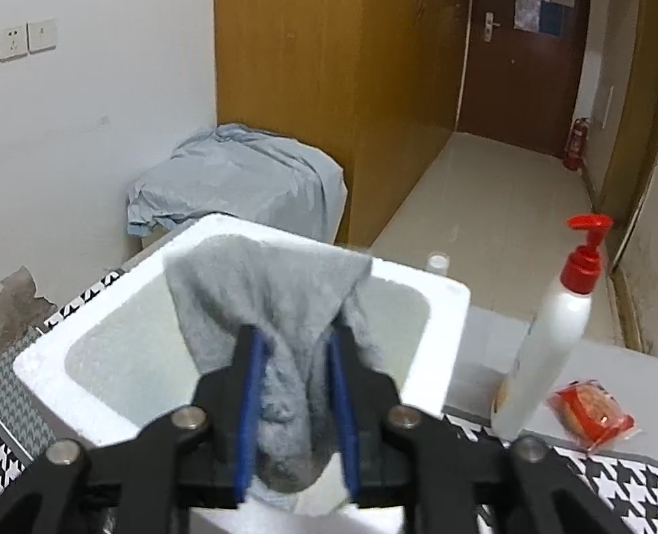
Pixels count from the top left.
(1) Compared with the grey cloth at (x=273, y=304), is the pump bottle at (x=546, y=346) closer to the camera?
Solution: no
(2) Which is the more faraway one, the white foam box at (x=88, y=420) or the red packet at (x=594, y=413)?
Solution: the red packet
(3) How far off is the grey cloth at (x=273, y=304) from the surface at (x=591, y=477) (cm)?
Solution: 33.8 cm
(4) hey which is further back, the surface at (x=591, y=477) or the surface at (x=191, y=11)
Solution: the surface at (x=191, y=11)
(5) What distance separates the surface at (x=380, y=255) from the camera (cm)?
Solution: 188.6 cm
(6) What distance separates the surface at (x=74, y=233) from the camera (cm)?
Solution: 108.4 cm
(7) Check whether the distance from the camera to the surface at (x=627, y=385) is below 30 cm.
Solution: no
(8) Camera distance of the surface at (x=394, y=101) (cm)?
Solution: 163.6 cm
